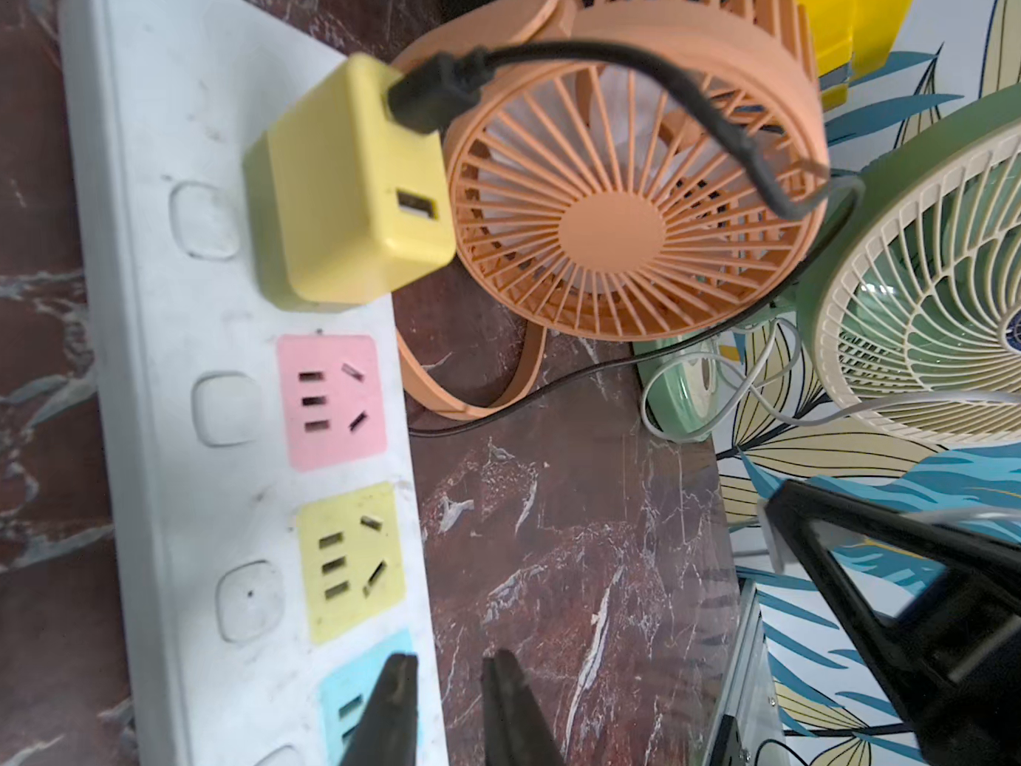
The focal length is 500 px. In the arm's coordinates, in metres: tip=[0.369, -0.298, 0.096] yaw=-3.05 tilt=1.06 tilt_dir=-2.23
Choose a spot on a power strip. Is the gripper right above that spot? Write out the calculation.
Power strip: at (250, 398)
Where the gripper would land: (301, 633)
Error right in the picture ≈ -0.019 m
Error up in the picture ≈ 0.053 m
Picture right, in the arm's axes = (cos(yaw), sin(yaw)) = (cos(-3.05), sin(-3.05)) = (-0.996, -0.091)
Picture up, in the arm's axes = (-sin(yaw), cos(yaw)) = (0.091, -0.996)
Move = error right · picture right + error up · picture up = -0.019 · (-0.996, -0.091) + 0.053 · (0.091, -0.996) = (0.024, -0.051) m
Target = tip + move = (0.369, -0.298) + (0.024, -0.051) = (0.393, -0.349) m
Distance to move = √(0.024² + (-0.051)²) = 0.056 m
Lined up (within 0.02 m)? 0.056 ≥ 0.02, so no
